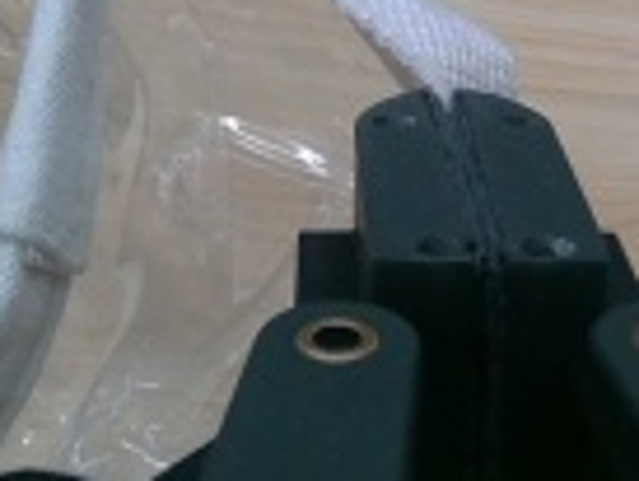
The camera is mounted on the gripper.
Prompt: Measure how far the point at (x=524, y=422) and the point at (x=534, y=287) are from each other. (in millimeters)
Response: 11 millimeters

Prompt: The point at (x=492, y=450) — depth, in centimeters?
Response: 8.2 centimeters

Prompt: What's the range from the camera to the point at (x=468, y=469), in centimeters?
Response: 8.3 centimeters

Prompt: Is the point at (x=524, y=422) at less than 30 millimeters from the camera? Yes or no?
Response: no

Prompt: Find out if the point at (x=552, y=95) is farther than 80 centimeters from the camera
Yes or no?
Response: no

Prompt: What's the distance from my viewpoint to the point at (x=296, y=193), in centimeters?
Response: 32.2 centimeters

